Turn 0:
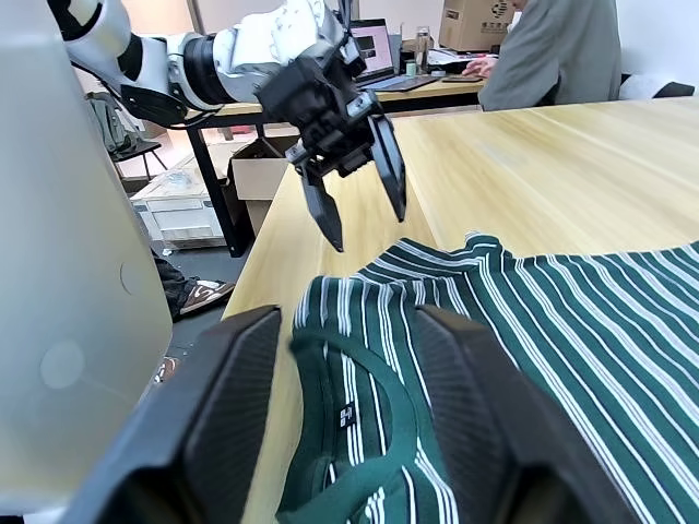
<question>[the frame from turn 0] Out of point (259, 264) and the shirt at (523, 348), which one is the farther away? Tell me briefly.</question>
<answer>Point (259, 264), it's more distant.</answer>
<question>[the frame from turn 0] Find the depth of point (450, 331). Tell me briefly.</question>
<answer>The camera is 78 mm from point (450, 331).</answer>
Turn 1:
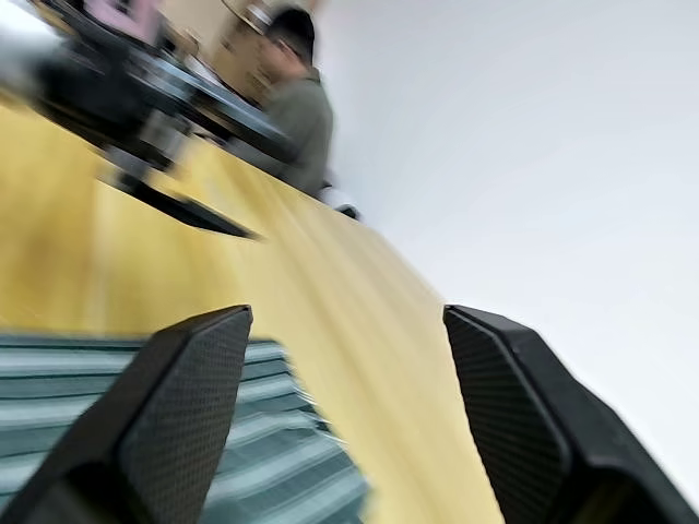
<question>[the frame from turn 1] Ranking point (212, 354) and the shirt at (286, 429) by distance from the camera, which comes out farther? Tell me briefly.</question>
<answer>The shirt at (286, 429) is the more distant one.</answer>
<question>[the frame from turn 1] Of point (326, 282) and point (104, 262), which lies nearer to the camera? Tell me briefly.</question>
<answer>Point (104, 262) sits closer.</answer>
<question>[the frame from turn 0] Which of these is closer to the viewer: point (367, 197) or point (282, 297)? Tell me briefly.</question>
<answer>The nearer one is point (282, 297).</answer>
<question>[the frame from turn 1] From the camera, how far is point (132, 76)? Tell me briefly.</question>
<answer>Depth: 189 mm.</answer>
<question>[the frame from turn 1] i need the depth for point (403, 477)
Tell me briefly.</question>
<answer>Roughly 314 mm.</answer>
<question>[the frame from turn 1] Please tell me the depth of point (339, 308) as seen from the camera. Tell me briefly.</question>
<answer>Around 527 mm.</answer>
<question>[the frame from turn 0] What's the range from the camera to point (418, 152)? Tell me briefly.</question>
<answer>Close to 643 mm.</answer>
